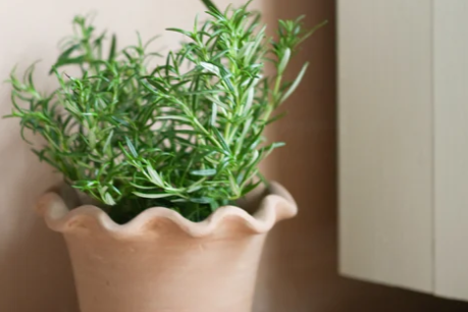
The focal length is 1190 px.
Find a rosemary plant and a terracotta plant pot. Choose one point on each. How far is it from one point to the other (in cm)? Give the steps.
Rosemary plant: at (163, 111), depth ≈ 95.1 cm
Terracotta plant pot: at (165, 298), depth ≈ 86.3 cm
Difference in the image plane ≈ 14.2 cm
Depth difference = 95.1 − 86.3 = 8.8 cm
Distance = √(difference in the image plane² + depth difference²) = √(14.2² + 8.8²) = 16.7 cm
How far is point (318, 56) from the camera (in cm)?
108.9
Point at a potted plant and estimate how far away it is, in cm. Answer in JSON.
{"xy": [165, 213], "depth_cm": 82.6}
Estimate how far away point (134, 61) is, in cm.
90.8
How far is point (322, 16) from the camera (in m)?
1.086
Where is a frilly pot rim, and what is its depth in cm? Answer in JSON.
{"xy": [152, 218], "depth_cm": 82.7}
